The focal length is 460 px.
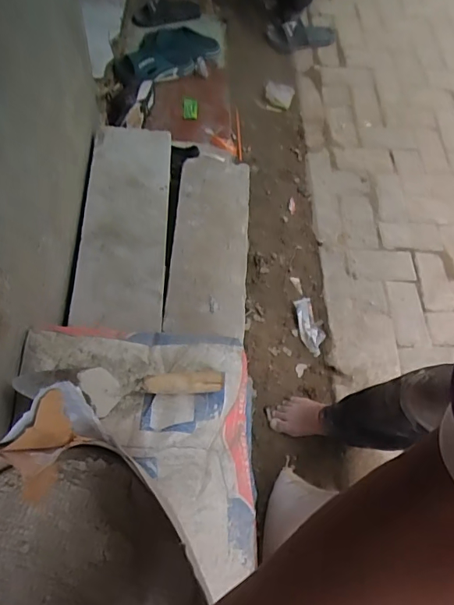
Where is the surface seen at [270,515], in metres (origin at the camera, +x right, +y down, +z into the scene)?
(0.094, 0.461, 0.991)

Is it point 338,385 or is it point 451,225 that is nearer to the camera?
point 338,385

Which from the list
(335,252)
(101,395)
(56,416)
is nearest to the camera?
(56,416)

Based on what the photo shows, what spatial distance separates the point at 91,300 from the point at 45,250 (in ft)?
0.610

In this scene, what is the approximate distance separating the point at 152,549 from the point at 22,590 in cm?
9.4

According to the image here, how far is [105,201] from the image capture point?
1.076m

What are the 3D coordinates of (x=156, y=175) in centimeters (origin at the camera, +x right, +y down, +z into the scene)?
(-17.5, -31.5, 113.3)

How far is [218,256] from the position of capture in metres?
1.172

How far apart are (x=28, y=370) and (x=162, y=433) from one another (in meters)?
0.224

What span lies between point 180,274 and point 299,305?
0.338 metres

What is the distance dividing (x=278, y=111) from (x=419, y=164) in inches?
19.77

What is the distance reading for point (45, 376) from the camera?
68.8 cm

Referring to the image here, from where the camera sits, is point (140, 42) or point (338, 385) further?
point (140, 42)

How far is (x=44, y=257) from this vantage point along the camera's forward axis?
2.651 feet

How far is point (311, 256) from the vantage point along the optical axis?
1337mm

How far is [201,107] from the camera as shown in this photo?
1.518 metres

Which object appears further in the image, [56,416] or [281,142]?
[281,142]

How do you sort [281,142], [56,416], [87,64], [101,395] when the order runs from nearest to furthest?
[56,416] < [101,395] < [87,64] < [281,142]

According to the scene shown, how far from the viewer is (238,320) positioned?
110.9cm

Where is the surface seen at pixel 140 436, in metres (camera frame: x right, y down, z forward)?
(-0.129, 0.200, 0.687)

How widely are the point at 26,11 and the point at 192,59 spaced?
0.980 metres

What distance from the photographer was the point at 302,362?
3.925 ft

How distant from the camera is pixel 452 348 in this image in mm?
1233
